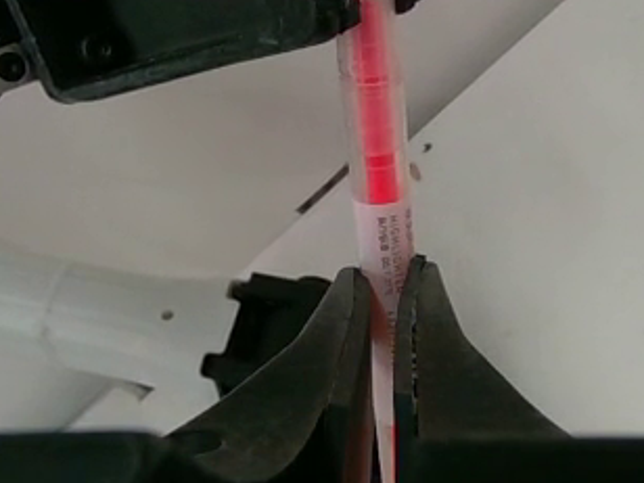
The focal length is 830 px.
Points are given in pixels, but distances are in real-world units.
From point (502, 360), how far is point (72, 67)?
1.284 feet

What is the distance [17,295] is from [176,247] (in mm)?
340

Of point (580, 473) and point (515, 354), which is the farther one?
point (515, 354)

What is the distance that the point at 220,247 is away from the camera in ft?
2.678

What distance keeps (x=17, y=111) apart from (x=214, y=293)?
13.12 inches

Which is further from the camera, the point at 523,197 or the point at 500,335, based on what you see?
the point at 523,197

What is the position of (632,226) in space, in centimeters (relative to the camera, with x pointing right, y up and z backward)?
(18.8, 0.8, -48.4)

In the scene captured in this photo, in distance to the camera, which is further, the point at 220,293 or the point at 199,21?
the point at 220,293

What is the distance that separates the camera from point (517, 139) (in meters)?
0.612

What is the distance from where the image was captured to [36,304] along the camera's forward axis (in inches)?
18.53

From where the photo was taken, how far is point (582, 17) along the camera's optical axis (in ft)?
2.069

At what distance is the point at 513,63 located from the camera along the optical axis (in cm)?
67.0

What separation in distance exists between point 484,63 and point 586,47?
13.3 cm

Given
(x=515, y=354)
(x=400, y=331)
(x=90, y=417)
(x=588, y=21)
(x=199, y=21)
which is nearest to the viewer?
(x=400, y=331)

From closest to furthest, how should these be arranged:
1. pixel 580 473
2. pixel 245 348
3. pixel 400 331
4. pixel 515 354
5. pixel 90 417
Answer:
1. pixel 580 473
2. pixel 400 331
3. pixel 245 348
4. pixel 515 354
5. pixel 90 417

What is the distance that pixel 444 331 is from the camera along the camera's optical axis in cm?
10.8

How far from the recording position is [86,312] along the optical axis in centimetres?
46.8

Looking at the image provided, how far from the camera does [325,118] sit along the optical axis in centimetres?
74.3

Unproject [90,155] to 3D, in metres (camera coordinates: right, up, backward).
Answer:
(-0.198, 0.075, -0.740)

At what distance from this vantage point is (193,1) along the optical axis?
14.2 centimetres

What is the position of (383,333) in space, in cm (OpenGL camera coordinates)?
(0.8, -1.2, -10.9)

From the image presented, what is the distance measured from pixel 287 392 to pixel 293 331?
1.201ft

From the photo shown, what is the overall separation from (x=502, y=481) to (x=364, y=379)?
0.201 ft
